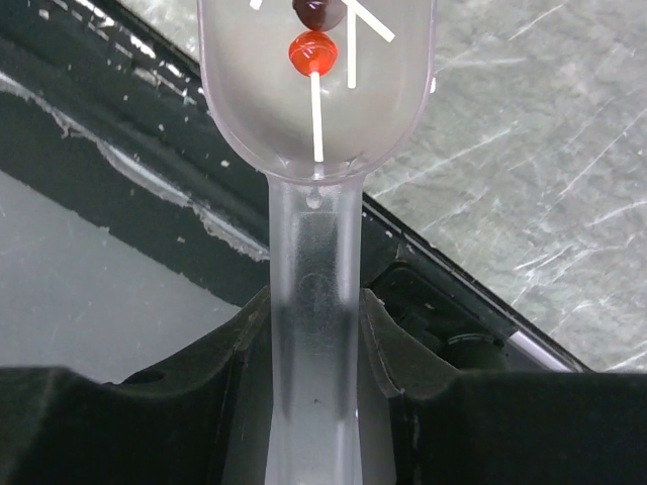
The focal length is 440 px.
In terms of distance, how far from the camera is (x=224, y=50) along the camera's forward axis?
0.119 metres

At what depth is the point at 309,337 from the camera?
0.127m

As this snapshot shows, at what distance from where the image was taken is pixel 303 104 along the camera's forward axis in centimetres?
12.2

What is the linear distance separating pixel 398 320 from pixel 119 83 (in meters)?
0.233

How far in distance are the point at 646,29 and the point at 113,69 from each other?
29.6cm

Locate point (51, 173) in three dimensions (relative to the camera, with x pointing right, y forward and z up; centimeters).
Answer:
(-16.4, 26.6, 4.2)

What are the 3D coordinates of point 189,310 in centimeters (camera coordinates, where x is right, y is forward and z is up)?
(-9.7, 31.9, -4.9)

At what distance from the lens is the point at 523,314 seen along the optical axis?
329mm

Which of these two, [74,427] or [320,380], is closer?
[74,427]

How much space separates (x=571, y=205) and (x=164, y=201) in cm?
26.5

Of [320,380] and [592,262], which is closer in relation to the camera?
[320,380]

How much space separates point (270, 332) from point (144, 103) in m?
0.191

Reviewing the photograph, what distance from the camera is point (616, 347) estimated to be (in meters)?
0.346

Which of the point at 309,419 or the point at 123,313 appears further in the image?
the point at 123,313

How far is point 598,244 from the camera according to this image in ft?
0.985

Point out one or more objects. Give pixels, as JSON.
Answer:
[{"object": "clear plastic scoop", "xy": [314, 91]}]

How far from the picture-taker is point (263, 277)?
0.304m

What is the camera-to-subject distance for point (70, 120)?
0.253 metres
